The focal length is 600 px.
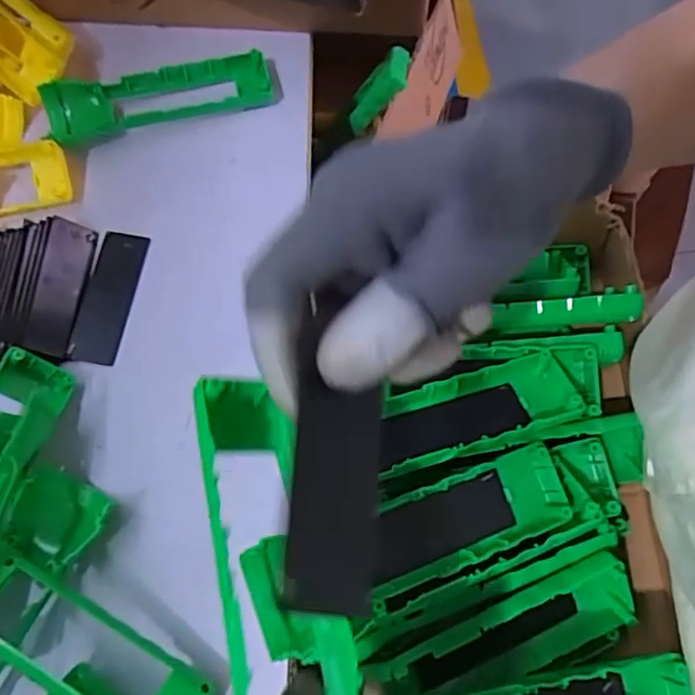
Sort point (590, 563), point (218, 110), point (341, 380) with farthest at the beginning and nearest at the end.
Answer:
1. point (218, 110)
2. point (590, 563)
3. point (341, 380)

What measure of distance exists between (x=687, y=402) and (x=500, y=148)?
0.12 m

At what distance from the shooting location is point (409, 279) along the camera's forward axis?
0.568 ft

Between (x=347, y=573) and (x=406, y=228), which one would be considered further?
(x=347, y=573)

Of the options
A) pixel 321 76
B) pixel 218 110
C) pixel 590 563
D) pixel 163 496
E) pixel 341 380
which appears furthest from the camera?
pixel 321 76

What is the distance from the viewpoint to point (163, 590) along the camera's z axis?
0.33 metres

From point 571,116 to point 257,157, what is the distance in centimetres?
28.9

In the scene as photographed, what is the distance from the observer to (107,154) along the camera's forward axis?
41.4 cm

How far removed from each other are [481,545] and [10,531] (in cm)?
24.7

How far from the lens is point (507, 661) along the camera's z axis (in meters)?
0.32

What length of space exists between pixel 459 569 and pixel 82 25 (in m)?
0.47

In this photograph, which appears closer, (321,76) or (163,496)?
(163,496)

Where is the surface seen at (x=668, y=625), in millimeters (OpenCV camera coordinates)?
(175, 152, 328)

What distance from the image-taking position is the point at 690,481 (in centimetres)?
21.5

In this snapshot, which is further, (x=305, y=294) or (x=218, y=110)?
(x=218, y=110)

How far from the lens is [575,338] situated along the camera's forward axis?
0.35m

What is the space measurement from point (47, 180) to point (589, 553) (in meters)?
0.40

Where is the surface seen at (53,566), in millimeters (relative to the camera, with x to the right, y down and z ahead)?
(-152, 113, 311)

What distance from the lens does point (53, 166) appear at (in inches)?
15.79

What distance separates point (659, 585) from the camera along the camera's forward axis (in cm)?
33.9

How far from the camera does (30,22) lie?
41.3 cm

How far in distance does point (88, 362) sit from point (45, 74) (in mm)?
208

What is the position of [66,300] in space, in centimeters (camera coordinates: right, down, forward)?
(-18.0, -3.0, 38.5)
